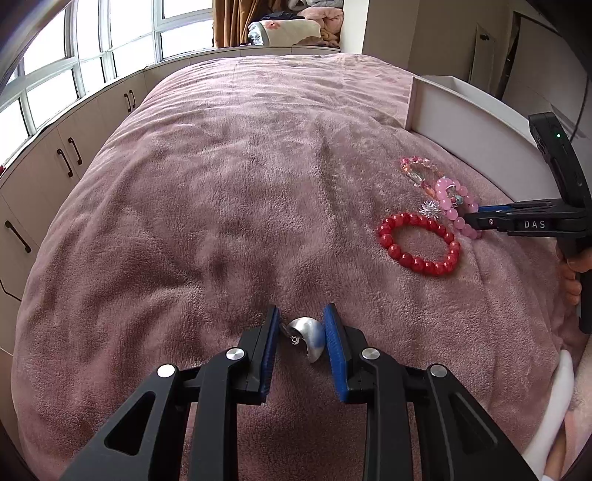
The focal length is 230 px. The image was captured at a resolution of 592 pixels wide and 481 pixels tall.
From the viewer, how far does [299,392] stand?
98 millimetres

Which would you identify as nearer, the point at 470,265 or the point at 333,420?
the point at 333,420

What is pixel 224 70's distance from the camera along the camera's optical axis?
0.426 meters

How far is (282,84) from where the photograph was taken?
0.342m

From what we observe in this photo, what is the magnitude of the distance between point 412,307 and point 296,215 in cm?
9.8

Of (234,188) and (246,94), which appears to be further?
(246,94)

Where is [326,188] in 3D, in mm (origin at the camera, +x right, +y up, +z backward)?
(22, 53, -174)

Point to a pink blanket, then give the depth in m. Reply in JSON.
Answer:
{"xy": [229, 178], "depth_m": 0.173}

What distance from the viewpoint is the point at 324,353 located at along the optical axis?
111 millimetres

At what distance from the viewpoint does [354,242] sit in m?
0.148

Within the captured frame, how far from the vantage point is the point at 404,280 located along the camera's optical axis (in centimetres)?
13.5

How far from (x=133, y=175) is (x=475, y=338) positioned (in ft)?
1.032

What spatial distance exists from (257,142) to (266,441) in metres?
0.240

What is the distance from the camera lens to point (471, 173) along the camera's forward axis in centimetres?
23.7

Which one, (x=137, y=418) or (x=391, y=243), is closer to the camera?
(x=137, y=418)

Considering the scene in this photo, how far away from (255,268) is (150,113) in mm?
357

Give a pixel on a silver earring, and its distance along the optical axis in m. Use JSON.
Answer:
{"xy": [309, 335], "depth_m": 0.109}

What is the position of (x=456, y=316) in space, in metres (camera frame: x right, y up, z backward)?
(0.107, -0.041, -0.123)

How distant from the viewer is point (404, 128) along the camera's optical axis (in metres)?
0.294
